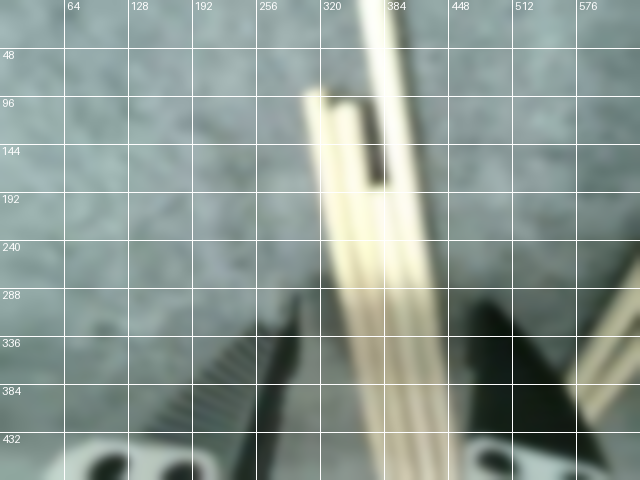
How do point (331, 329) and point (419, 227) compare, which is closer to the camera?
Point (419, 227).
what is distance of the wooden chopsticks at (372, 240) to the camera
11.1 centimeters.
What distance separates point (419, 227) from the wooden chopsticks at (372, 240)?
1.2 centimeters.
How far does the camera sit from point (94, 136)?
11.3 centimeters.
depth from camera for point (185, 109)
10.8 centimeters.
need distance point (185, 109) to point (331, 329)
7.2 centimeters.
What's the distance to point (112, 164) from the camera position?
11.7 centimeters.
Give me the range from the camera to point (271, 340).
11.2 centimeters.
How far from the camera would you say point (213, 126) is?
10.9 centimeters.
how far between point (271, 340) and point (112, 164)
6.1 centimeters.
